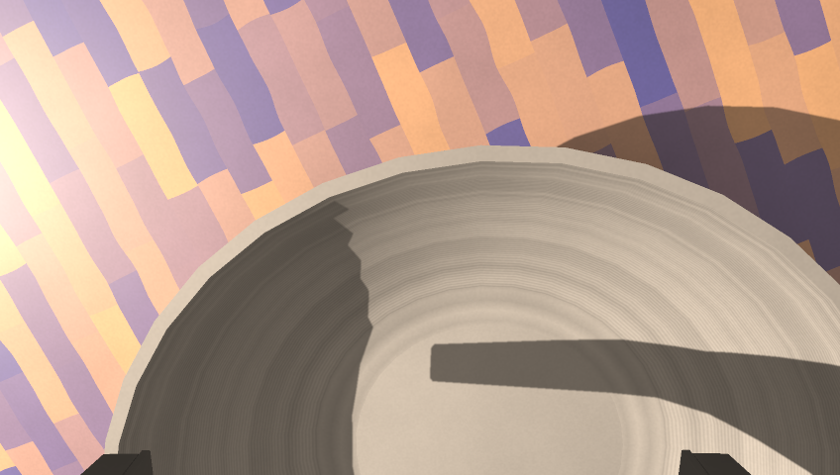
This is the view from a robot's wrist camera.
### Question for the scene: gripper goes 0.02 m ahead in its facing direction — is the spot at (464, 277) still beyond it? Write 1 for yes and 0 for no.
1

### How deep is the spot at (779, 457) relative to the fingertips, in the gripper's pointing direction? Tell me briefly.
0.024 m more.

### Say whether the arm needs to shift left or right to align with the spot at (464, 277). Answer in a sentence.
The answer is right.

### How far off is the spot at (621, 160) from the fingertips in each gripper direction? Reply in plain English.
0.038 m to the right, 0.062 m up and 0.006 m forward in the hand's frame.

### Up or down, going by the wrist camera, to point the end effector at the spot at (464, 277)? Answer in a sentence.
Nudge it up.

